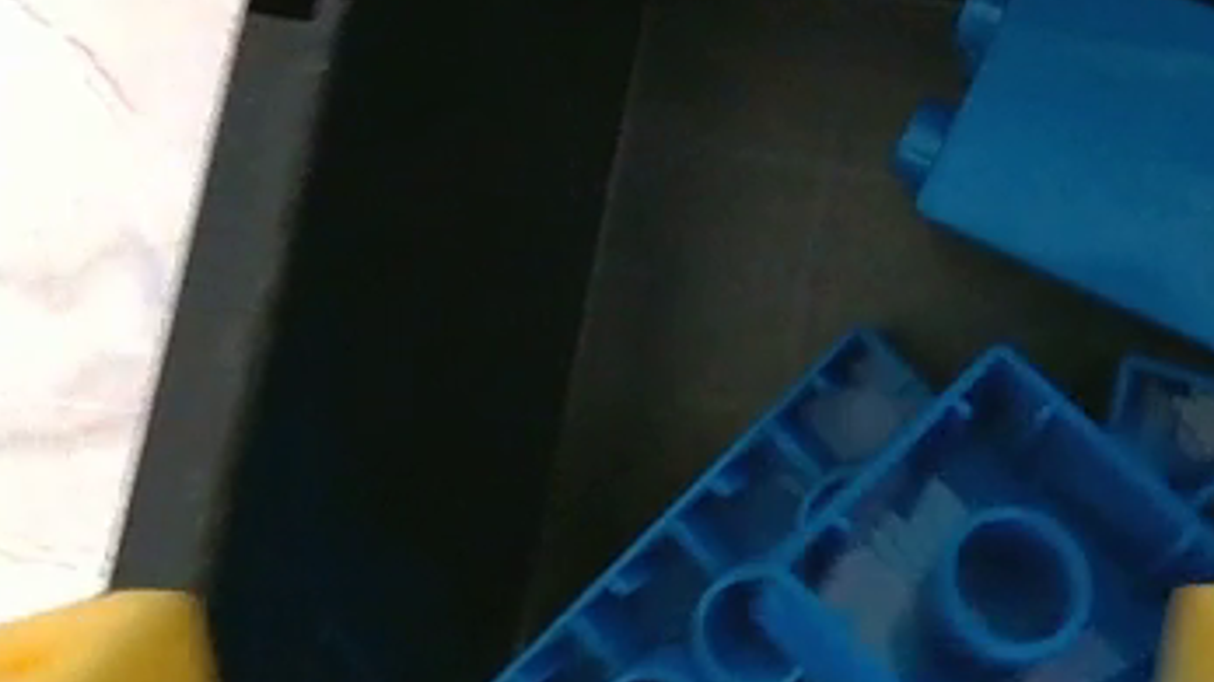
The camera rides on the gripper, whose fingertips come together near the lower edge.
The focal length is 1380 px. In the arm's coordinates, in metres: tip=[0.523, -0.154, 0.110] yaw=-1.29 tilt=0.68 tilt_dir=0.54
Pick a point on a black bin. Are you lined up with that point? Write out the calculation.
Black bin: at (327, 1)
Going straight down, the gripper lands at: (774, 585)
Error right in the picture: about -0.031 m
Error up in the picture: about 0.051 m
Picture right, in the arm's axes = (cos(yaw), sin(yaw)) = (cos(-1.29), sin(-1.29)) = (0.277, -0.961)
Picture up, in the arm's axes = (-sin(yaw), cos(yaw)) = (0.961, 0.277)
Move = error right * picture right + error up * picture up = -0.031 * (0.277, -0.961) + 0.051 * (0.961, 0.277) = (0.040, 0.044) m
Target = tip + move = (0.523, -0.154) + (0.040, 0.044) = (0.563, -0.110) m
Distance to move = sqrt(0.040^2 + 0.044^2) = 0.059 m
Lined up (within 0.02 m)? 0.059 >= 0.02, so no
